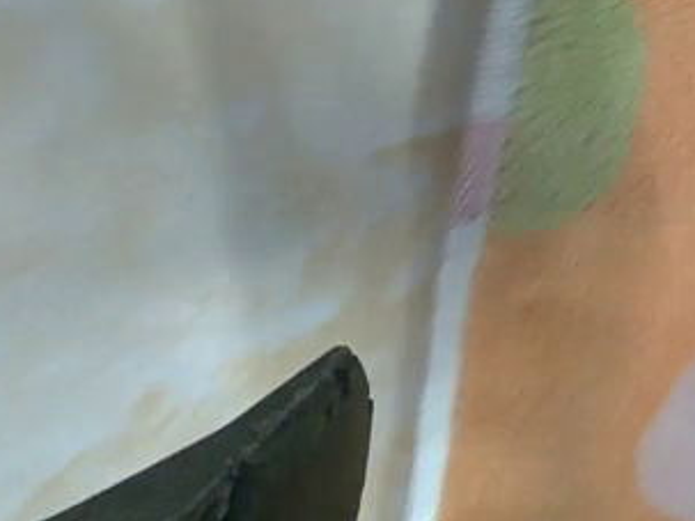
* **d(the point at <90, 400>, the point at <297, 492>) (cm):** 7.6
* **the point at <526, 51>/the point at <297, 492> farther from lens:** point at <526, 51>
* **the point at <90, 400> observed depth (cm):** 17.8
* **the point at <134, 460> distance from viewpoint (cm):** 18.4
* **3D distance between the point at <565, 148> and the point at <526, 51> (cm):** 1.8
